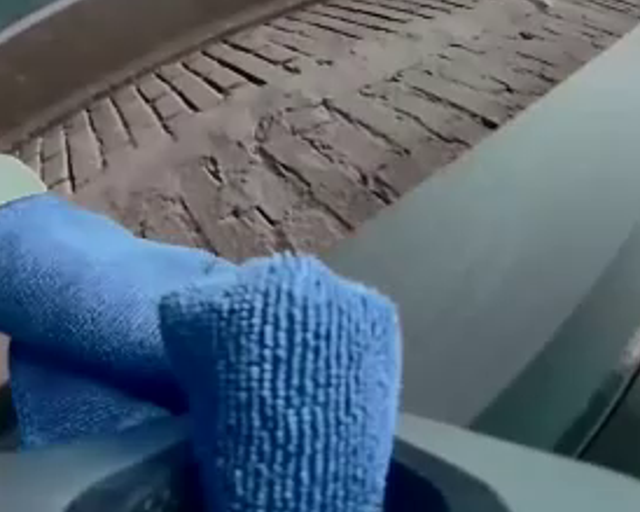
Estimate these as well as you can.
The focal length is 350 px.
Work out whether the spot at (x=360, y=183) or the spot at (x=419, y=440) is the more distant one.
The spot at (x=360, y=183)
Based on this photo, what's the distance between the spot at (x=419, y=440) and the spot at (x=360, y=183)?
Approximately 355 millimeters
Work out how far the spot at (x=557, y=277) is from the camera's viewpoint.
Approximately 177 millimeters
From the spot at (x=508, y=17), how far is the spot at (x=557, y=277)?
Approximately 838 millimeters
Compute the depth of the spot at (x=103, y=150) in camera coordinates.
Approximately 554 millimeters
From this vantage point, how far off is the spot at (x=508, y=17)?
Approximately 692 millimeters
